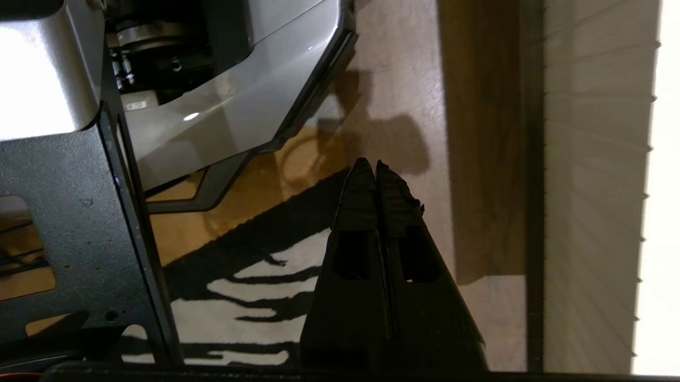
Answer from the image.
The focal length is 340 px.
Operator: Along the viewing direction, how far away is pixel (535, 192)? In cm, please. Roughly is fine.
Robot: 56 centimeters from the camera.
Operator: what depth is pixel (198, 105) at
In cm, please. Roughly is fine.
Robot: The depth is 36 centimeters.
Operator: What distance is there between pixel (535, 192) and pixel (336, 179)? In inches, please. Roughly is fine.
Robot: Straight line: 13 inches.
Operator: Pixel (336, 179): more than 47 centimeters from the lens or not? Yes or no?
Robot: yes
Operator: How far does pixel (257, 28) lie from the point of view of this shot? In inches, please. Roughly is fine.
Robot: 13 inches.
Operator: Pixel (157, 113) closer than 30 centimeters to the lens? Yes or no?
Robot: no
